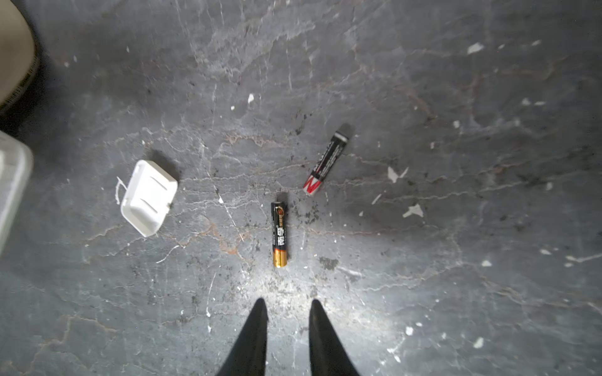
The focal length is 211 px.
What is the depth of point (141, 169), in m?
0.181
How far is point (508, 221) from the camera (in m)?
0.117
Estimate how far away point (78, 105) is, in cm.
21.6
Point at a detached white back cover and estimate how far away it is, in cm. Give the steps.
Pixel: (148, 196)
Opposite edges: (136, 229), (160, 167)
Size in the image = sqrt((160 - 136)**2 + (229 - 167)**2) = 66 px
True size ~ 5.8 cm
Depth = focal length * true size / size in the image = 211 * 5.8 / 66 = 18.5 cm
